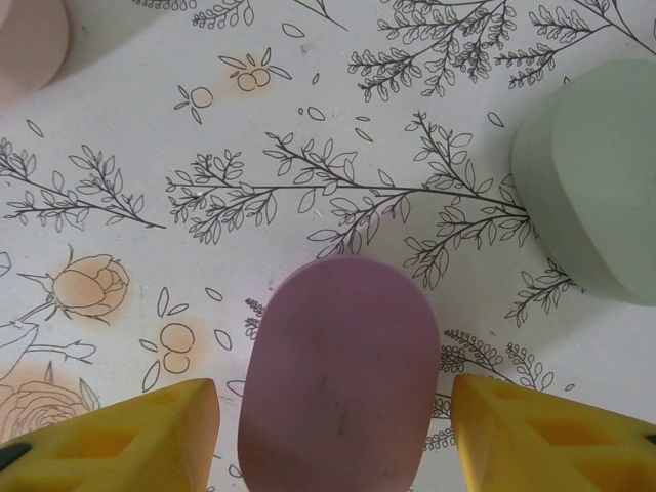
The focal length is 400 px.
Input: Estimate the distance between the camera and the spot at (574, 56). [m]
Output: 0.113 meters.
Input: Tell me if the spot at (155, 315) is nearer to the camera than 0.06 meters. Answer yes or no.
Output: No.
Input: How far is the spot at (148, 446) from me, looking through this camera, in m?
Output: 0.063 meters.
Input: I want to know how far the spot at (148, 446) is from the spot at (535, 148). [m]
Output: 0.101 meters.
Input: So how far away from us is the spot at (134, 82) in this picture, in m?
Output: 0.106 meters.
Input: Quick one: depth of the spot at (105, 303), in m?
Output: 0.104 meters.
